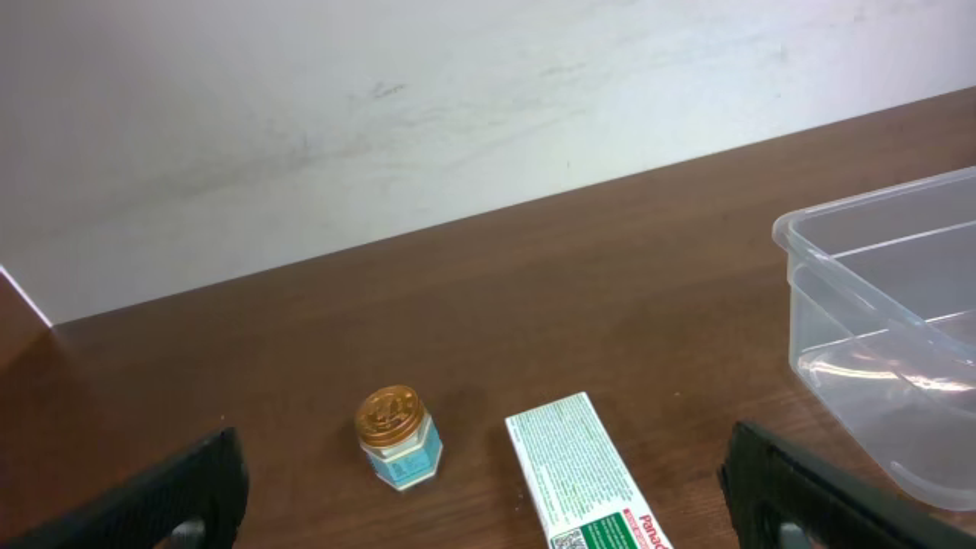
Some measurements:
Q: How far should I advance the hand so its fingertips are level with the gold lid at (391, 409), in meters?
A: 0.153 meters or so.
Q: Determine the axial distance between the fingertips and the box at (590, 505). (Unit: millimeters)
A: 87 millimeters forward.
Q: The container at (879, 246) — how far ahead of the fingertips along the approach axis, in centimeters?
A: Around 19.1 centimeters to go.
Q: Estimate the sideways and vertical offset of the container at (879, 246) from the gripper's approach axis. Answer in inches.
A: Shift 8.9 inches right and 1.4 inches down.
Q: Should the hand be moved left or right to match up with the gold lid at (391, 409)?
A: The answer is left.
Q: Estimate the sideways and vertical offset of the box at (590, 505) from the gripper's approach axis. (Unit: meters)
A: Move the gripper 0.048 meters right and 0.123 meters down.
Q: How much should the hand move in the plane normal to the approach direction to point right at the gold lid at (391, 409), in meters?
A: Shift 0.056 meters left and 0.124 meters down.
